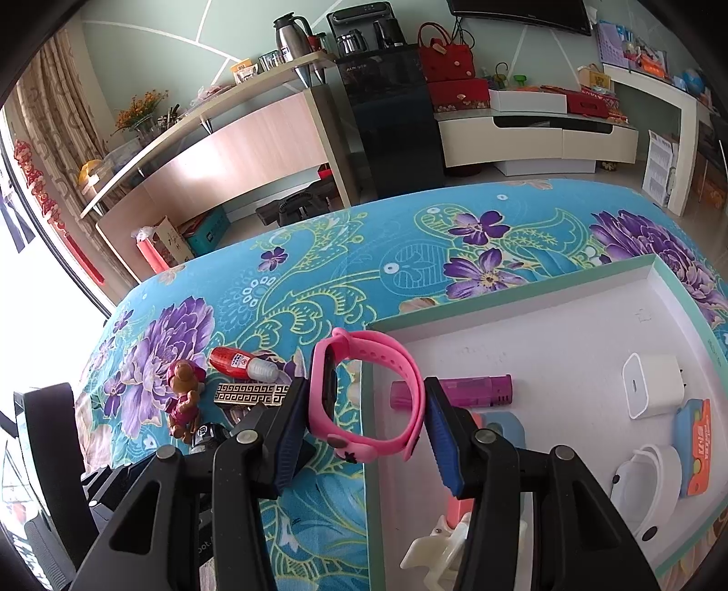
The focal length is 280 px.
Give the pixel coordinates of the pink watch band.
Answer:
(364, 400)

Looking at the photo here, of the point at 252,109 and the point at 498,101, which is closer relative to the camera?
the point at 498,101

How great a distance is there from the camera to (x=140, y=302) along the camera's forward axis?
409mm

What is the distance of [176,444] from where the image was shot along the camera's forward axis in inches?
7.87

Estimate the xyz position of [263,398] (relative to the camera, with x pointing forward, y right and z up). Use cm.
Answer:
(20.4, -7.8, -6.8)

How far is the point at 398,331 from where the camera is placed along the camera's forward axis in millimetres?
203

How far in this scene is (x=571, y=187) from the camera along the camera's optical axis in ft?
0.90

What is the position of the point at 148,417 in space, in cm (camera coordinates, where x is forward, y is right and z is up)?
(23.1, -24.3, -11.8)

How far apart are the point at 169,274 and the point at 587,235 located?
0.64m

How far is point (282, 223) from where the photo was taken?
1069 mm

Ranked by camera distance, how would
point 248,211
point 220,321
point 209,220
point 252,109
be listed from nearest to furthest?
point 220,321 < point 252,109 < point 209,220 < point 248,211

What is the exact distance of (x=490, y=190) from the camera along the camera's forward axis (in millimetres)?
307

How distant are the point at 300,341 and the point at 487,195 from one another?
279 millimetres

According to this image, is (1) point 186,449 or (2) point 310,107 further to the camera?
(2) point 310,107

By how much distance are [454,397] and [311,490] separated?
0.11 m

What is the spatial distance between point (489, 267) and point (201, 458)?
0.25m

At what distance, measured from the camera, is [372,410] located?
16.8 centimetres

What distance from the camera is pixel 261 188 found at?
147.8 cm

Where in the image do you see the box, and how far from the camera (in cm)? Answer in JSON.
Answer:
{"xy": [501, 314], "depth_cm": 19.4}
